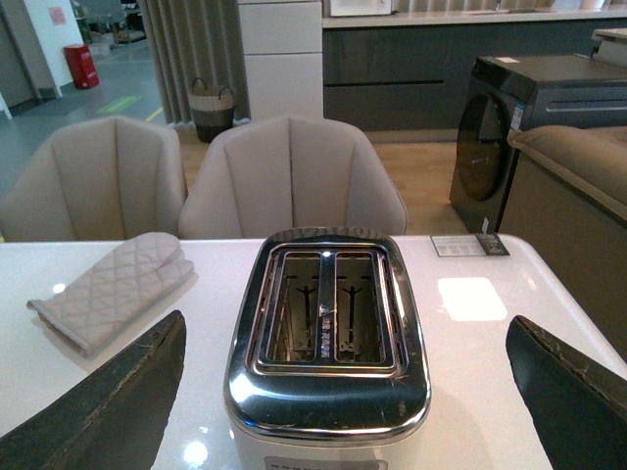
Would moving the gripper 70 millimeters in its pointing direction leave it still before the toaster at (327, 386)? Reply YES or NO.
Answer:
YES.
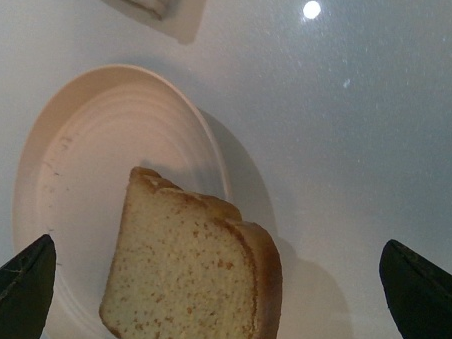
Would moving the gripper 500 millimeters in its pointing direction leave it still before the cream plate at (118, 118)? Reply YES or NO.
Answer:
NO.
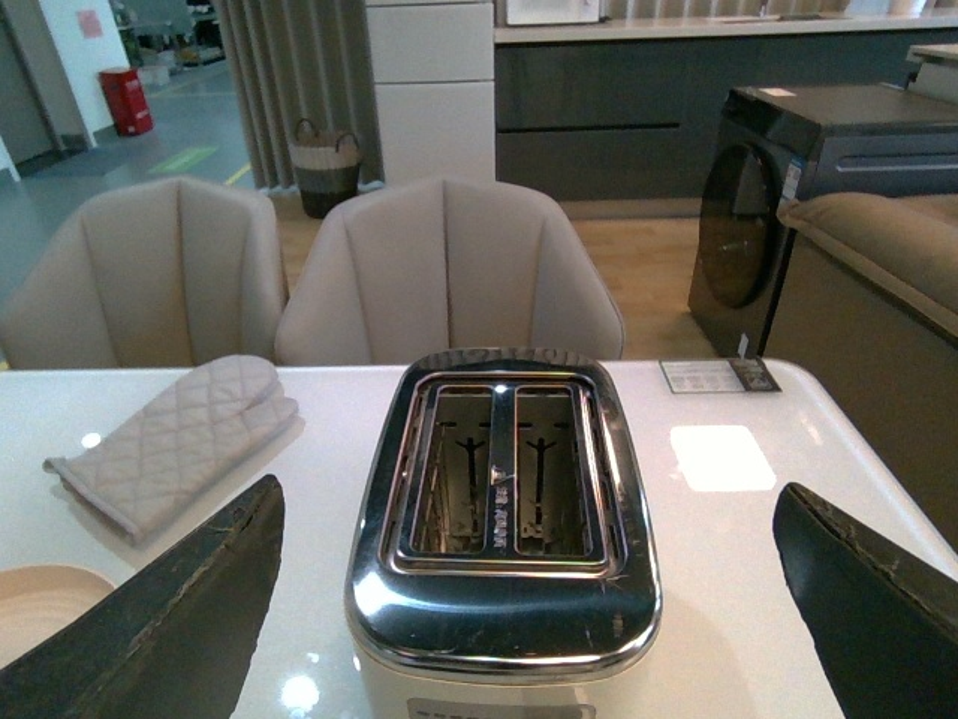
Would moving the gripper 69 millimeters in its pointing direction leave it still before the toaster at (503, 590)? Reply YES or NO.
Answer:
YES.
